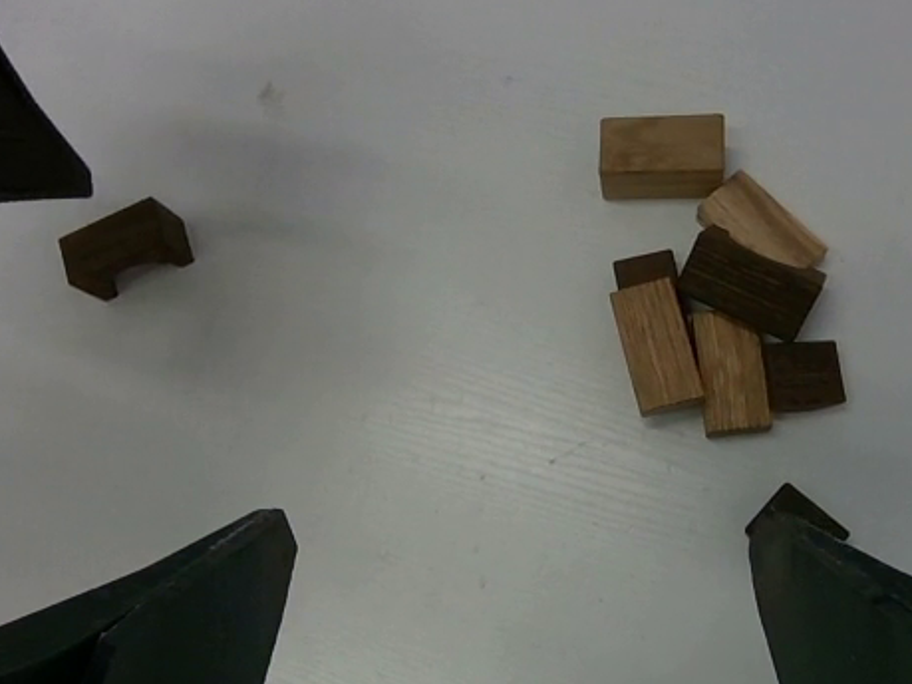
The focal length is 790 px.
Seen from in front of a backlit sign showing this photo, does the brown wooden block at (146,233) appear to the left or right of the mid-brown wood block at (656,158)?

left

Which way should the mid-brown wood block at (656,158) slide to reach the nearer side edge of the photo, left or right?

right

